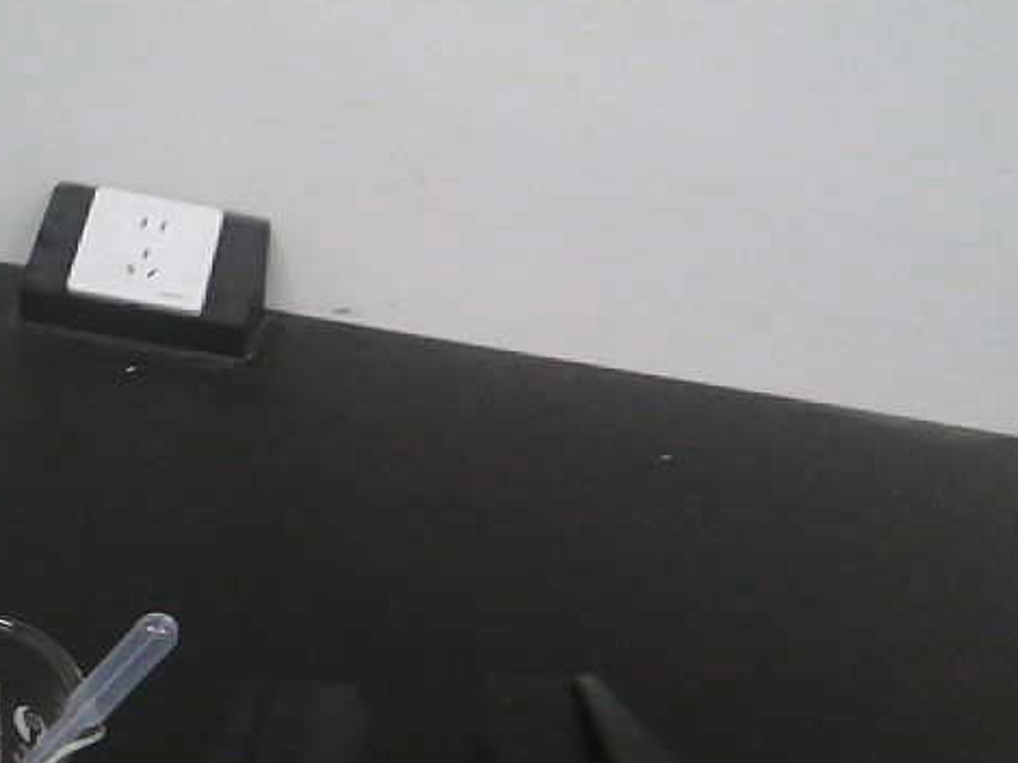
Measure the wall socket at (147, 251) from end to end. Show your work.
True size ≈ 8.6 cm
Edges: (82, 238), (211, 264)
Size in pixels = √((211 - 82)² + (264 - 238)²) = 132 px
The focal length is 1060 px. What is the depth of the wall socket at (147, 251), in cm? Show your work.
Depth = focal length × true size / size in pixels = 1060 × 8.6 / 132 = 69.1 cm
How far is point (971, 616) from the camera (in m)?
0.59
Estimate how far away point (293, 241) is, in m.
0.76
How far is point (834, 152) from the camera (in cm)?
71.9
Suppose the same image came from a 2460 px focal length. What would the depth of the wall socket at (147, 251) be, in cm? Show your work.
Depth = focal length × true size / size in pixels = 2460 × 8.6 / 132 = 160.3 cm
